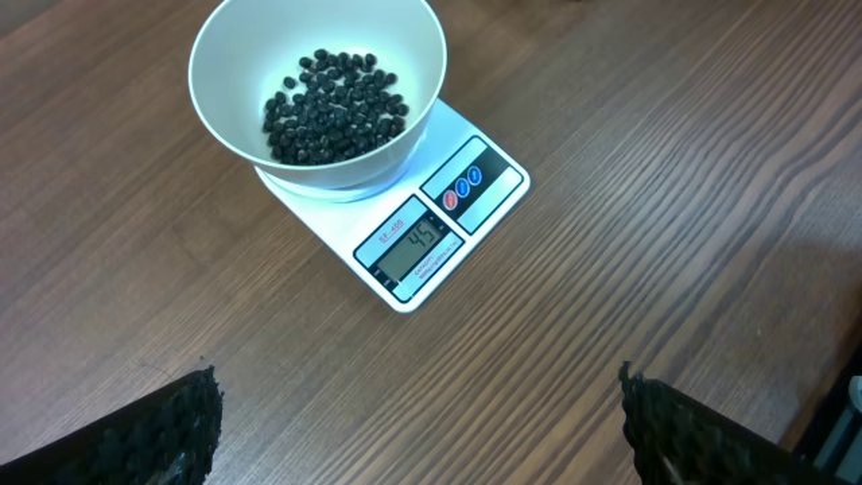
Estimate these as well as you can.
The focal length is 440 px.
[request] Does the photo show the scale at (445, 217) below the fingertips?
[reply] No.
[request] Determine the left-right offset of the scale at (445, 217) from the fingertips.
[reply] 0.009 m right or so.
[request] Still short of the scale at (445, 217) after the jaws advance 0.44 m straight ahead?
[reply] No
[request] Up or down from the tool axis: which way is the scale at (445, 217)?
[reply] It's down in the gripper's frame.
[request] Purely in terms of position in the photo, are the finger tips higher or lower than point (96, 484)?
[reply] In the photo, the finger tips appear higher than point (96, 484).
